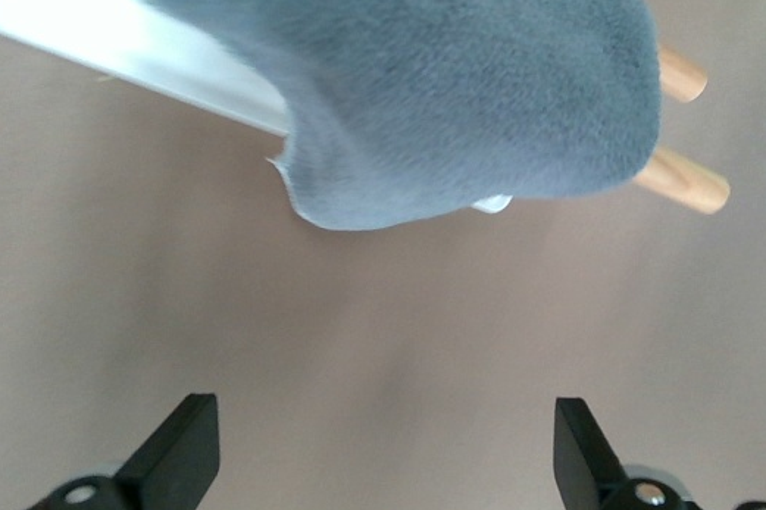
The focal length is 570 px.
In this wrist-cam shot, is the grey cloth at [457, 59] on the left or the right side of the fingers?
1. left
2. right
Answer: 2.
